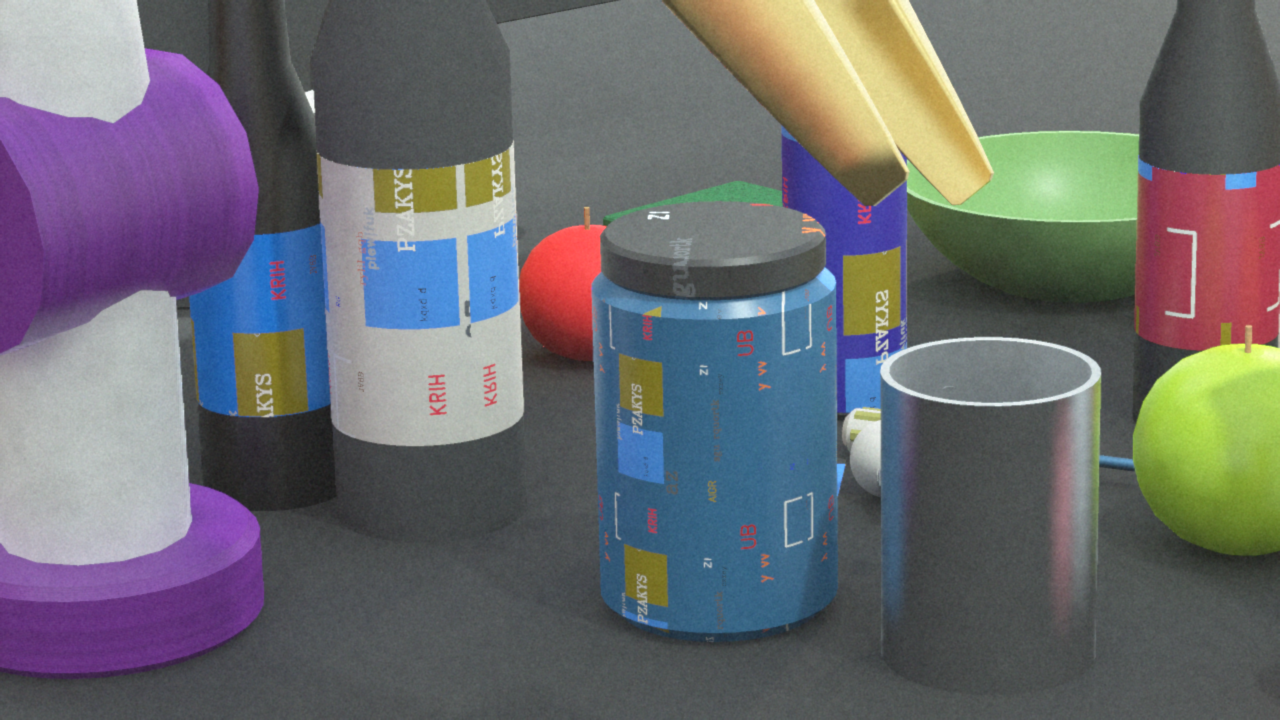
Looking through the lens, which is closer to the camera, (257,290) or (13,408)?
(13,408)

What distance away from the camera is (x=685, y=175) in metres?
1.80

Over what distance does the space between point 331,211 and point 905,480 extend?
267mm

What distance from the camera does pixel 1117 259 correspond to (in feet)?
4.96

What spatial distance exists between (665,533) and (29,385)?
23.0cm

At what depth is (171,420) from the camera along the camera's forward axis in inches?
46.24

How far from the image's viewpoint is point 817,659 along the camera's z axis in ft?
3.80

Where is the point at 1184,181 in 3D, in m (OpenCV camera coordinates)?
(0.222, -0.073, 1.334)

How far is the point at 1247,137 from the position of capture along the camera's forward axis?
1326 millimetres

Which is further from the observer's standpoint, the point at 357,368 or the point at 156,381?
the point at 357,368

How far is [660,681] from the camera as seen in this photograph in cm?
114.2

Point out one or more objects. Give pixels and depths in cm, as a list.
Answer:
- jar (716, 420): 114.3 cm

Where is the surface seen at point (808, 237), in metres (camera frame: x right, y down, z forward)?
(0.059, -0.043, 1.153)

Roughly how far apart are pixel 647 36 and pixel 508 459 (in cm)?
89.6

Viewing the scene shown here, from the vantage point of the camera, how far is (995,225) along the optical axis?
1511mm

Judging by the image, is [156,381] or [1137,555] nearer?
[156,381]

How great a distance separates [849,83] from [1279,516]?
0.40 m

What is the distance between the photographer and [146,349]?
45.48 inches
